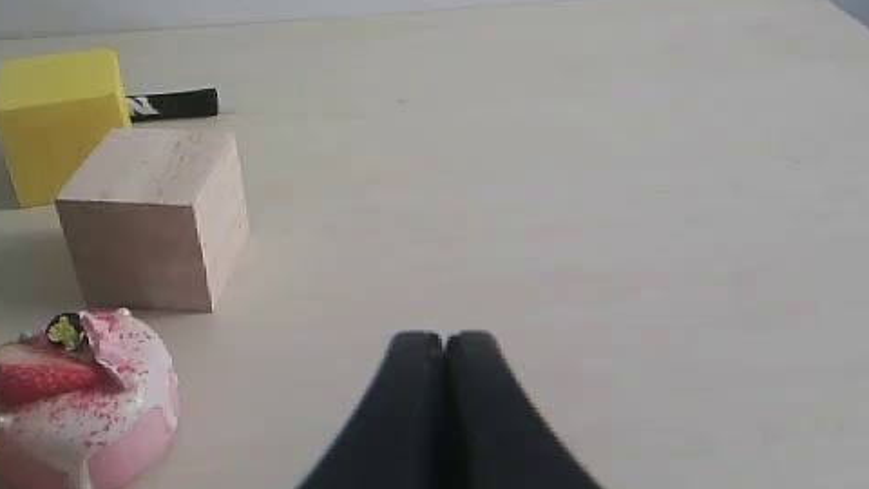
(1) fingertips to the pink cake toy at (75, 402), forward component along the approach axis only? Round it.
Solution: 0.15 metres forward.
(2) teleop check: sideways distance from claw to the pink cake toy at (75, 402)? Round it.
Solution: 0.12 metres left, roughly.
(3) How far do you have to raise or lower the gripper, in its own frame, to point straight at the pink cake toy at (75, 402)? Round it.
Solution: 0.11 metres down.
